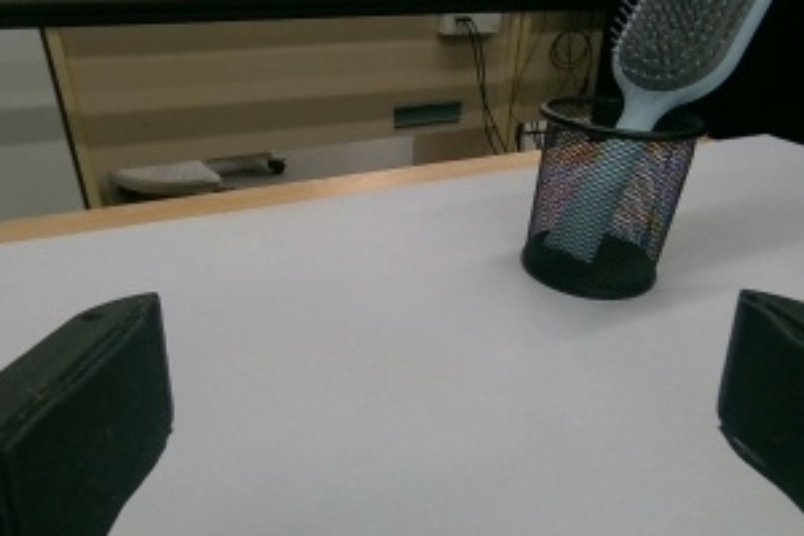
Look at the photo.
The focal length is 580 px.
Question: Hit the cup sideways toward the farthest side edge of the frame. Which way is that, right or left?
Answer: Left.

Question: Which half, top or bottom, does the cup occupy after the frame is given a three-quarter turn clockwise?
Answer: Top.

